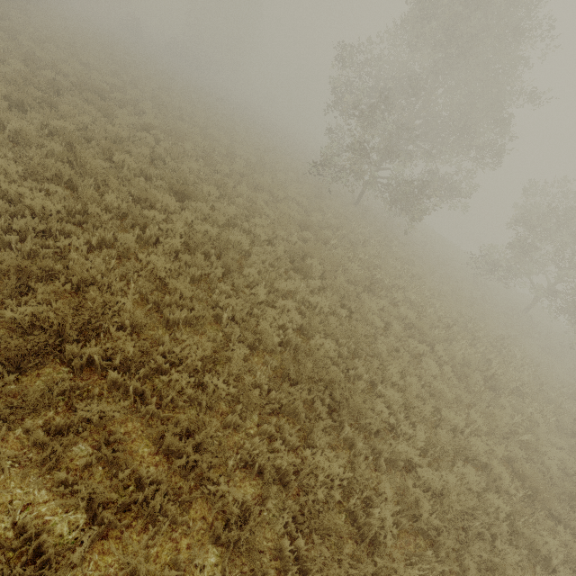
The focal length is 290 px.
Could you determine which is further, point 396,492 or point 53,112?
point 53,112

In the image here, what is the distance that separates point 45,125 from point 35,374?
8.59 m

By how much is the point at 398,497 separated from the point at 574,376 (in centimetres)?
1630

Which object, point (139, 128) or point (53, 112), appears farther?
point (139, 128)

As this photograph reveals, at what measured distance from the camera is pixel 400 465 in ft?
16.9

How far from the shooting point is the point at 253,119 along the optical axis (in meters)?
32.3

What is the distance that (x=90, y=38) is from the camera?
21.5 m

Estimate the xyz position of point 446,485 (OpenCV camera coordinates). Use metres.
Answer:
(2.85, 3.55, 5.18)

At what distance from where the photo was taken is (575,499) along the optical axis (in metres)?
6.40

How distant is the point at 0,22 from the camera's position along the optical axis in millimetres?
14117

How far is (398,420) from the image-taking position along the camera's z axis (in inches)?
237

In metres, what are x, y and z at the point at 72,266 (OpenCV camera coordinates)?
(-3.55, -0.35, 4.75)

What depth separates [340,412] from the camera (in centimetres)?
543

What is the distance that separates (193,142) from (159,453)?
14.7 metres

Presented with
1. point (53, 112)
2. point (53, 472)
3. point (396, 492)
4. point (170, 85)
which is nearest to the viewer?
point (53, 472)

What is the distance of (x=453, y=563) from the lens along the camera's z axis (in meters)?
4.08

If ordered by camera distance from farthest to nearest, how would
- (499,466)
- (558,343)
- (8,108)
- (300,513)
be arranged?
(558,343) → (8,108) → (499,466) → (300,513)

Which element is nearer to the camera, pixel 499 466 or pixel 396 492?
pixel 396 492

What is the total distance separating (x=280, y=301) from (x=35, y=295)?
438 centimetres

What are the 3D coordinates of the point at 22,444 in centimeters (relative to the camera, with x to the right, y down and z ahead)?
(-287, 169, 312)

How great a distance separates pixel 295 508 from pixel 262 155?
19182 millimetres

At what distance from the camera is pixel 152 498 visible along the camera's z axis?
3135mm
